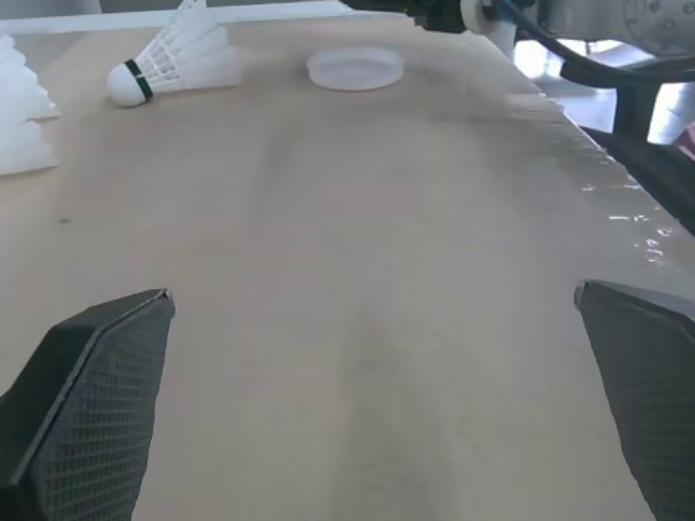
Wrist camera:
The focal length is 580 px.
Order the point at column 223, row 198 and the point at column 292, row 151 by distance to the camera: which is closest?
the point at column 223, row 198
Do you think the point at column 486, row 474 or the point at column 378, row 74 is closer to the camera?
the point at column 486, row 474
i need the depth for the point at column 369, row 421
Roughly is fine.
approx. 15 centimeters
